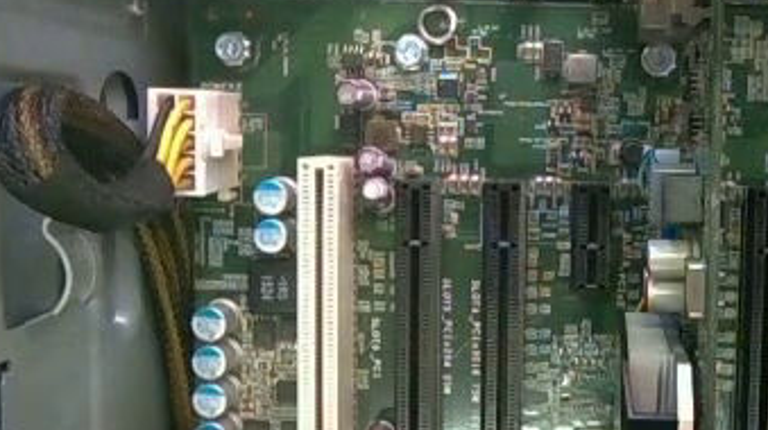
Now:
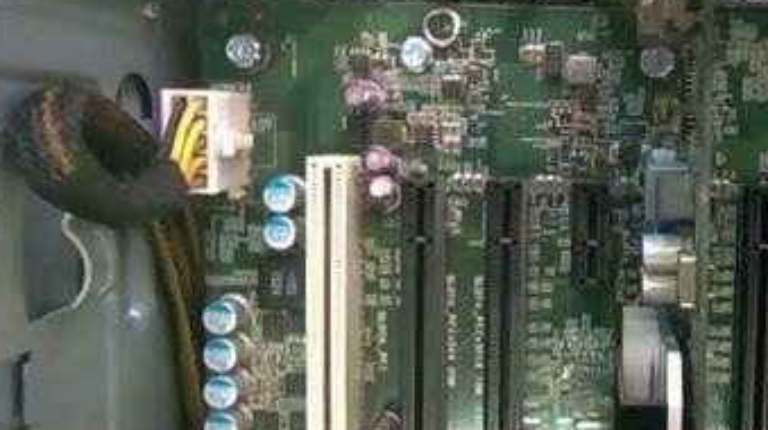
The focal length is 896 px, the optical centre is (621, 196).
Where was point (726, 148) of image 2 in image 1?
[729, 149]
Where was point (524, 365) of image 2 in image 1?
[522, 372]
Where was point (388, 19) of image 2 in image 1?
[382, 16]
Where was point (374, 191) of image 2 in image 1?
[368, 193]
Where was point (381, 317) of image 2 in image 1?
[375, 324]
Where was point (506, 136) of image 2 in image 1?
[504, 137]
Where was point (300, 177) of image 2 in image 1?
[291, 179]
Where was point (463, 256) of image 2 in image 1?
[459, 260]
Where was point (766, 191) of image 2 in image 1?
out of view
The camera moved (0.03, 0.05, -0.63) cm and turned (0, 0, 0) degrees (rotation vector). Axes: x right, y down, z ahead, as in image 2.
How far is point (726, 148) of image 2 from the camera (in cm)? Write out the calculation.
Same point in image 1: (729, 149)
Lens distortion: small
With the camera's turn undone = (729, 149) rotated by (0, 0, 0) degrees = (729, 149)
Parallax in x = 729 − 726 = 3 px, too small to triangulate
Estimated depth ≈ 22.1 cm
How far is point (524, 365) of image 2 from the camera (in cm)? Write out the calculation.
Same point in image 1: (522, 372)
Lens distortion: small
With the camera's turn undone = (522, 372) rotated by (0, 0, 0) degrees = (522, 372)
Parallax in y = 372 − 365 = 7 px, too small to triangulate
Estimated depth ≈ 22.2 cm
